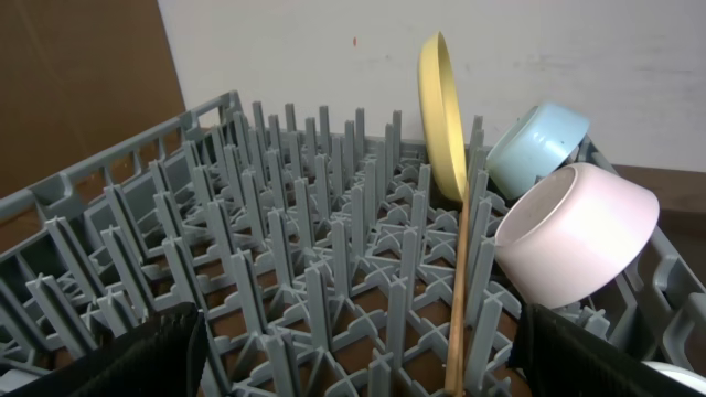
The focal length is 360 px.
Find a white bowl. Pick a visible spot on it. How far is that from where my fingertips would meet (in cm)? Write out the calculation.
Where the fingertips would meet: at (352, 325), depth ≈ 9.5 cm
White bowl: at (575, 231), depth ≈ 22.4 cm
Forward = object depth − fingertip depth = 22.4 − 9.5 = 12.9 cm
Right of the fingertips ≈ 13.9 cm
Down from the fingertips ≈ -1.3 cm
Straight-line distance = √(forward² + right² + down²) = √(12.9² + 13.9² + (-1.3)²) = 19.0 cm
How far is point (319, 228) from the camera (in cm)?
38.7
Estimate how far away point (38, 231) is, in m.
0.31
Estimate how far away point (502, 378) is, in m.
0.24
